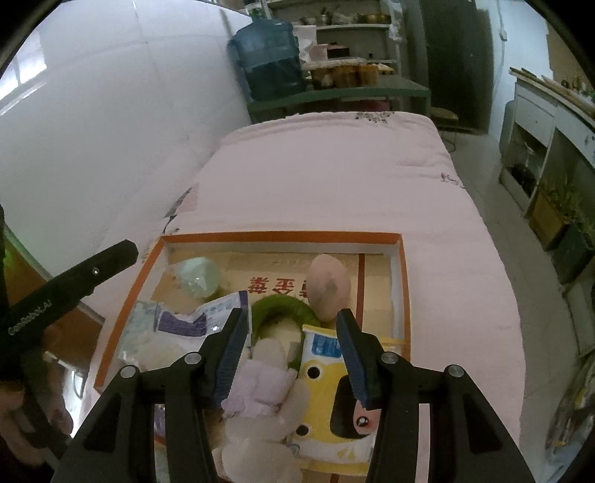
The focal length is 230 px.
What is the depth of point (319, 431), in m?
0.121
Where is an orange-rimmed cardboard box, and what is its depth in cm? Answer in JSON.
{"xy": [283, 236], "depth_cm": 23.3}
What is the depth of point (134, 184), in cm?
33.5
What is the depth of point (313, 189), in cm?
32.4
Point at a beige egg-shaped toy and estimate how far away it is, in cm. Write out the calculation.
Pixel: (329, 286)
Edges: (325, 254), (331, 321)
Apparent size = √((331 − 325)² + (321 − 254)²) = 67 px
Actual size ≈ 5.6 cm
Depth = focal length × actual size / apparent size = 230 × 5.6 / 67 = 19.2 cm
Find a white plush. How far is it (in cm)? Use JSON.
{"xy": [260, 420], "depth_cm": 10.8}
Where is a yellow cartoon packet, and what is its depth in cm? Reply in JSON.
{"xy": [335, 394], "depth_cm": 13.5}
